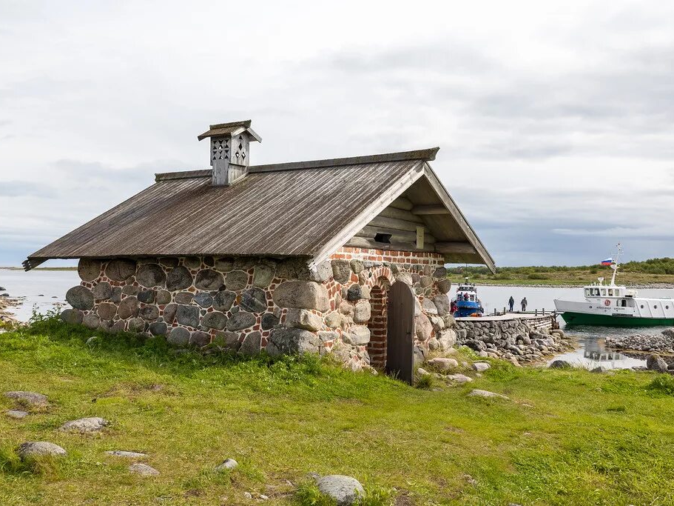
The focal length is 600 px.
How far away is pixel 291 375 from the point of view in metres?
10.4

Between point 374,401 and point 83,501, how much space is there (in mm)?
5618

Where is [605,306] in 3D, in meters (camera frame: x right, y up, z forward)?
(19.88, -3.94, 44.41)

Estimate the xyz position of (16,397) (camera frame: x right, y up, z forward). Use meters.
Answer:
(-4.64, -2.09, 8.81)

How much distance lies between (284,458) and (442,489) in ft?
5.77

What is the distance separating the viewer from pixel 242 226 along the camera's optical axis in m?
12.8

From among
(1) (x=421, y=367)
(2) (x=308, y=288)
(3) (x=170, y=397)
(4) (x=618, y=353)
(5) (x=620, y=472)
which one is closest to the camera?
(5) (x=620, y=472)

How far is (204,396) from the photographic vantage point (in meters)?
9.55

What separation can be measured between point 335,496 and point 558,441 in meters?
4.00

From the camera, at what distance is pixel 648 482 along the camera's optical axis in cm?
669

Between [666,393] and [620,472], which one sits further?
[666,393]

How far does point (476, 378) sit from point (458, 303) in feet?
96.4

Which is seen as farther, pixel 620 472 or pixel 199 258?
pixel 199 258

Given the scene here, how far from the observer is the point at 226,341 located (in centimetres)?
1204

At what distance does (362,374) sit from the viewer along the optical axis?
11572 millimetres

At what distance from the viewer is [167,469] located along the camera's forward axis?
20.6 feet

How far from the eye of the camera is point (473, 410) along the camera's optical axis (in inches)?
387

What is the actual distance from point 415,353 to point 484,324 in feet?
72.4

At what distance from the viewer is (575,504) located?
6.12m

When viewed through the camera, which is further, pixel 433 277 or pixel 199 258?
pixel 433 277

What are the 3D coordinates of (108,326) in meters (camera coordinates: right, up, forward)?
(-5.27, -1.69, 14.01)

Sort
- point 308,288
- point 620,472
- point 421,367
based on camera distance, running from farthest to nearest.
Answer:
point 421,367 > point 308,288 > point 620,472

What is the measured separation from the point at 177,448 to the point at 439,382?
680 cm
